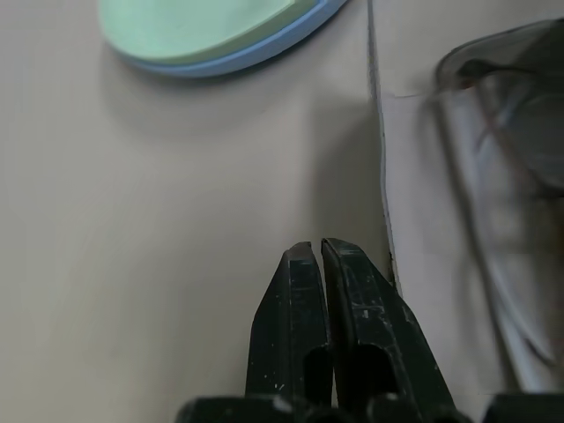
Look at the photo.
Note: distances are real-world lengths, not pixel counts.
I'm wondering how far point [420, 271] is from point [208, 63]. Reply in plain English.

The segment joining point [208, 63] and point [420, 271] has a length of 14.1 cm.

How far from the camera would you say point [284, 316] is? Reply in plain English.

Point [284, 316] appears at a camera distance of 6.6 cm.

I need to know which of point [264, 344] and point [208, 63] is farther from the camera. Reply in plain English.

Between point [264, 344] and point [208, 63], the one lying at greater depth is point [208, 63].

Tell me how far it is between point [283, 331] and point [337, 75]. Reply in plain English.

Point [283, 331] and point [337, 75] are 13.6 cm apart.

